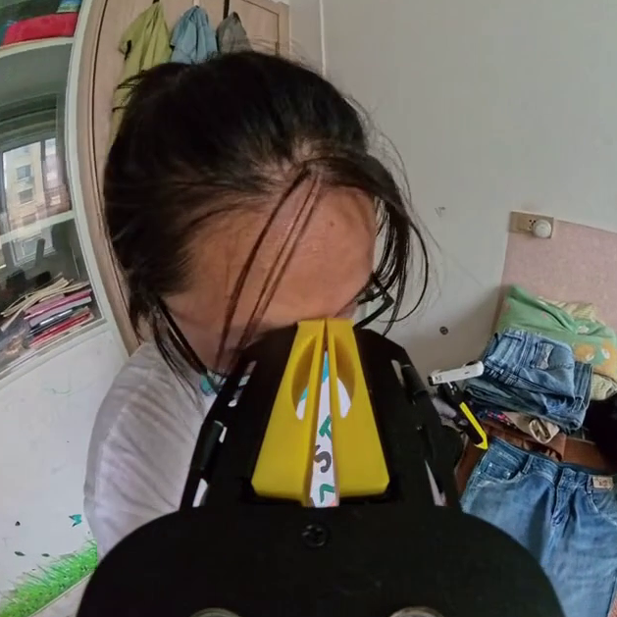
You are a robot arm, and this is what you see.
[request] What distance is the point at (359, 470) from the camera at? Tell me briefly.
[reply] Close to 0.061 meters.
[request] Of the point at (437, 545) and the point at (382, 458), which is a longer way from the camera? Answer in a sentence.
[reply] The point at (382, 458) is the farther one.
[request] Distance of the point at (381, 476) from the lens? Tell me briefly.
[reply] Close to 0.059 meters.
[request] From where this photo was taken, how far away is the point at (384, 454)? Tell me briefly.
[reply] Depth: 0.064 meters.
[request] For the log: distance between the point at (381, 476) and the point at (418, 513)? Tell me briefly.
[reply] Best guess: 0.016 meters.
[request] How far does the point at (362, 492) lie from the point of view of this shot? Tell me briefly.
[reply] 0.056 meters, roughly.
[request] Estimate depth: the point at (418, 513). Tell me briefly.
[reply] 0.043 meters, roughly.
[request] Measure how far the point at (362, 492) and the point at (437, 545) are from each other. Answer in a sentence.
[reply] It's about 0.023 meters.
